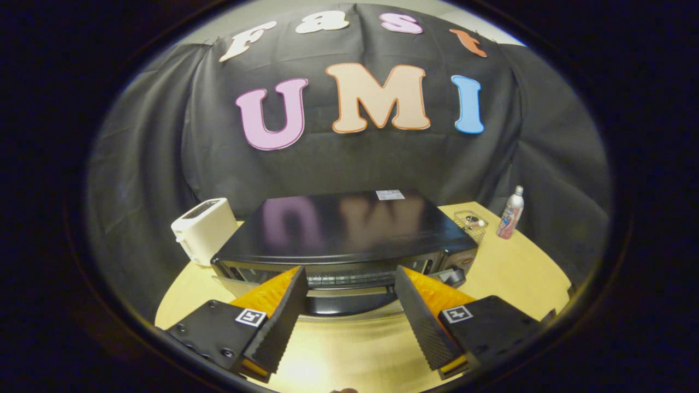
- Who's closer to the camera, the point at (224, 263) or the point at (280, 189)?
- The point at (224, 263).
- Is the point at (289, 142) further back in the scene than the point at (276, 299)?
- Yes.
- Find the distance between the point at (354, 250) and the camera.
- 0.190 metres.
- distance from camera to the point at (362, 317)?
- 0.239 metres.
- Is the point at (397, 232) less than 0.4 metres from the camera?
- Yes.
